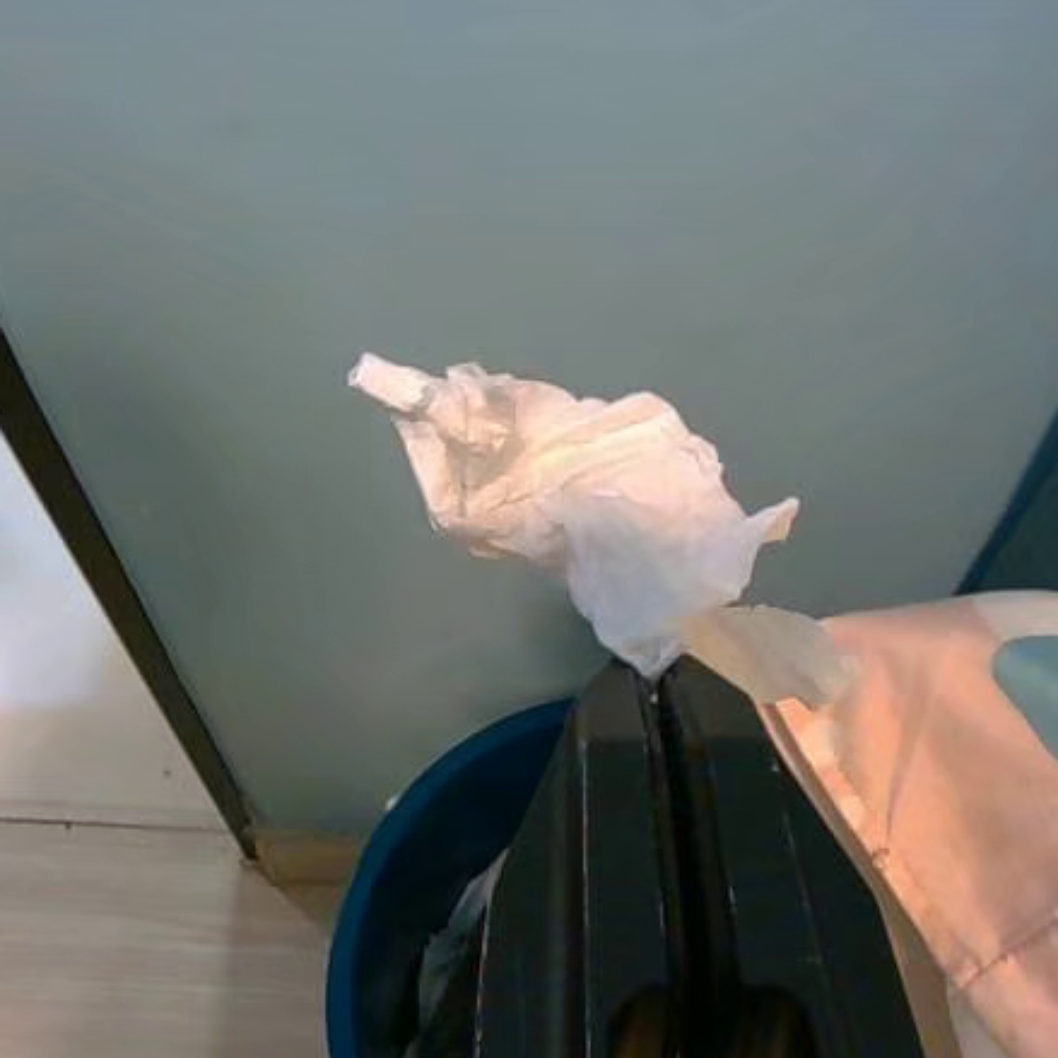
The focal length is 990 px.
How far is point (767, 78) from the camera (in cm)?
30.5
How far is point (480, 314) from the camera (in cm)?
38.0
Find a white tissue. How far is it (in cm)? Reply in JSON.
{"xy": [603, 492], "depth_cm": 11.9}
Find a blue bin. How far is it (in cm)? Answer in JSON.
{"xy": [389, 909], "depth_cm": 54.0}
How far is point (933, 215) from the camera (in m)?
0.343
